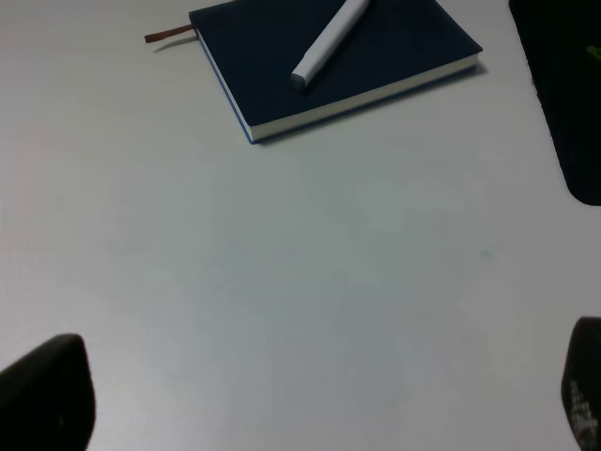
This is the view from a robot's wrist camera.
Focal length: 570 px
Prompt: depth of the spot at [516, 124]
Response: roughly 46.9 centimeters

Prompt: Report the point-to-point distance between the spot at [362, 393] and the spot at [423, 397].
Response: roughly 3.8 centimeters

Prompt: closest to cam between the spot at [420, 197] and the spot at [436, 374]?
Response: the spot at [436, 374]

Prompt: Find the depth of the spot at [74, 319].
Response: roughly 38.1 centimeters

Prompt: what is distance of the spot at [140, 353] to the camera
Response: roughly 36.8 centimeters

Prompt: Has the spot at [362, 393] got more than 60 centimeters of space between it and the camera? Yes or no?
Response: no

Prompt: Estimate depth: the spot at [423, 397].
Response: roughly 35.2 centimeters

